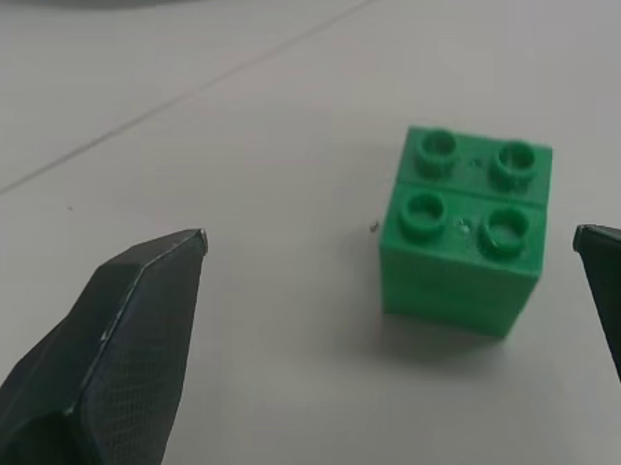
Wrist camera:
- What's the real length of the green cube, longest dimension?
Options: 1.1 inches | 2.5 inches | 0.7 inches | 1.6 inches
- 1.6 inches
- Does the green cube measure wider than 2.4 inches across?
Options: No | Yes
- No
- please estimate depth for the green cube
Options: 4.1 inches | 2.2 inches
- 4.1 inches
